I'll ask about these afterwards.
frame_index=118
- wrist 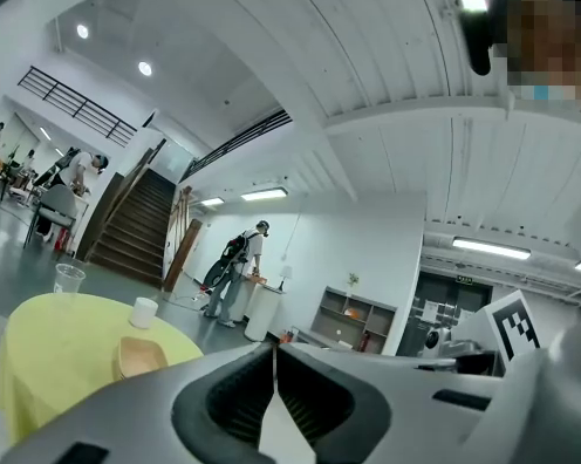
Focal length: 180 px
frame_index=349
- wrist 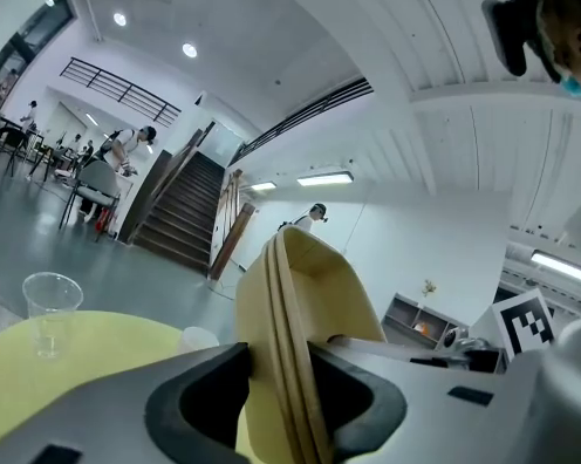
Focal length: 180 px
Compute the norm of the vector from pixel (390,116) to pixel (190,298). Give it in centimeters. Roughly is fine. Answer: 260
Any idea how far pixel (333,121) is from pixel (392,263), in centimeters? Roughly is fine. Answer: 185
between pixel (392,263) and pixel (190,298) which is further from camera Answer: pixel (392,263)
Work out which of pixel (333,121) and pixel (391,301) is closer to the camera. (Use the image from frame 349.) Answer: pixel (391,301)
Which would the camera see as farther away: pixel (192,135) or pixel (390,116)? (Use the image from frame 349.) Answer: pixel (192,135)
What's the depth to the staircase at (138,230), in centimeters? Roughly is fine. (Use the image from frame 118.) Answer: 271
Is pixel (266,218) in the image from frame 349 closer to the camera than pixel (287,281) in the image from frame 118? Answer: no
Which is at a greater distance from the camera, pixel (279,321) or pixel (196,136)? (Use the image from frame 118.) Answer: pixel (196,136)
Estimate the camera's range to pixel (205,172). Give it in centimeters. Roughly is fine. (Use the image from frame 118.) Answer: 376
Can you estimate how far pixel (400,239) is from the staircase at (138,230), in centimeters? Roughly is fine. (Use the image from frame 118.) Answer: 427
